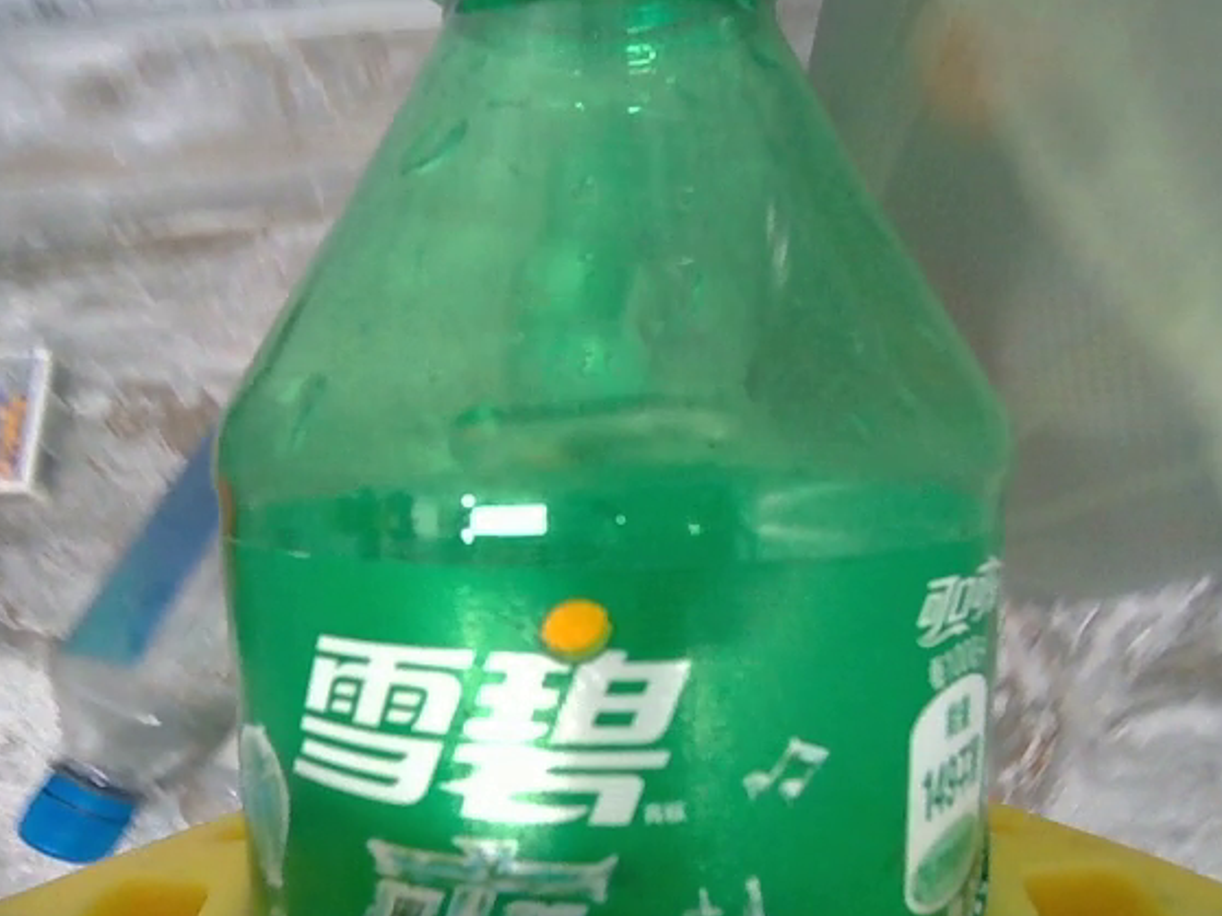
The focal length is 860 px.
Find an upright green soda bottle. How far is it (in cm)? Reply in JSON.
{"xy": [615, 639], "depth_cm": 5.0}
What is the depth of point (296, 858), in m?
0.057
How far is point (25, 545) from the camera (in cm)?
32.8
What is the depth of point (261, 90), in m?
0.399
